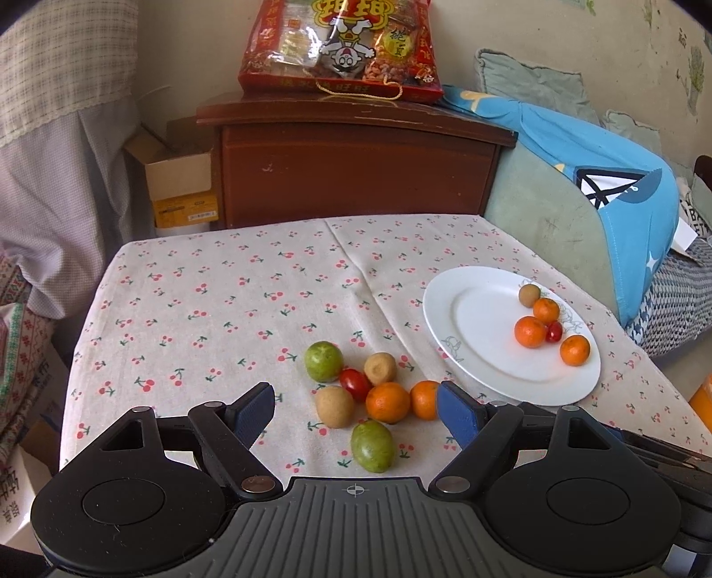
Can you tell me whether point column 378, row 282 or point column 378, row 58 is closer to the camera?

point column 378, row 282

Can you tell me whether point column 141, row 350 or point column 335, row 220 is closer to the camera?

point column 141, row 350

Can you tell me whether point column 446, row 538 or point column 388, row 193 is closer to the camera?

point column 446, row 538

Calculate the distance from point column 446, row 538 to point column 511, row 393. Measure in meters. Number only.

0.220

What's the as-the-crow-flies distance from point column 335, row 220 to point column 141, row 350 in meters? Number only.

0.304

